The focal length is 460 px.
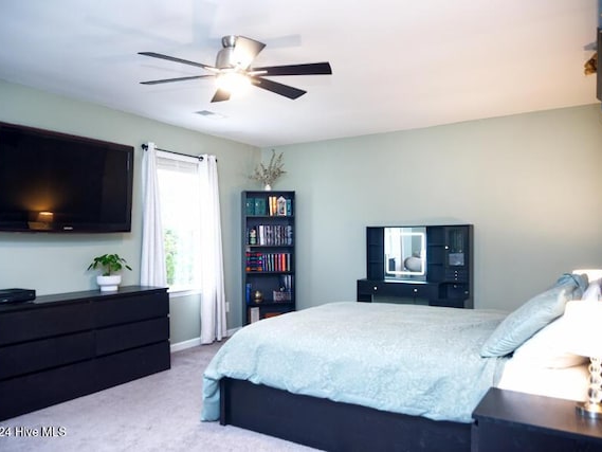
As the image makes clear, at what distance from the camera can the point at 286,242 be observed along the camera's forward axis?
6279 mm

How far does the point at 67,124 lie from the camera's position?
4.38 metres

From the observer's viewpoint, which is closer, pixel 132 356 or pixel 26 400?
pixel 26 400

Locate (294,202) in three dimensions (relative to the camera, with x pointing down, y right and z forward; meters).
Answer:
(-0.32, -0.09, 6.33)

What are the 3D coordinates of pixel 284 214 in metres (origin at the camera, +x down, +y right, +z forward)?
(-0.16, -0.23, 6.25)

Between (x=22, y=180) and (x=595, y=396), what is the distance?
165 inches

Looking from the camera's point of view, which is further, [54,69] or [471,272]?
[471,272]

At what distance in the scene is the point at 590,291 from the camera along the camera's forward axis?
2360 mm

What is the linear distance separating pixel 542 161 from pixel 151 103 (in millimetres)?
4031

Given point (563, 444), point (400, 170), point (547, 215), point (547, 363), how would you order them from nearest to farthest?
point (563, 444), point (547, 363), point (547, 215), point (400, 170)

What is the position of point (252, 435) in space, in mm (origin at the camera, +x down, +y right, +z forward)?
(1361, -315, 3026)

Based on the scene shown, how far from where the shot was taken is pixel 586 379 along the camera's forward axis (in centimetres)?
206

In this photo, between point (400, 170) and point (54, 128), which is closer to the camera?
point (54, 128)

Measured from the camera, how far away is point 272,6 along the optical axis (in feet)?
8.79

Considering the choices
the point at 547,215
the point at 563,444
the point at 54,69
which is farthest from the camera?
the point at 547,215

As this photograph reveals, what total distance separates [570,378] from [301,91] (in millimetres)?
2315

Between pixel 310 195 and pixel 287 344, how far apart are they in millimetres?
3676

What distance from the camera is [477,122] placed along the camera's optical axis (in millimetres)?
5196

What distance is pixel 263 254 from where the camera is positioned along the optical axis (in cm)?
631

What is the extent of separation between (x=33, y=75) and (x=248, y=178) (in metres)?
3.16

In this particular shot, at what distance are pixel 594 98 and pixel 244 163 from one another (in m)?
4.20

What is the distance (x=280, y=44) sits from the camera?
3212 mm

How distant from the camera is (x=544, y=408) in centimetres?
191
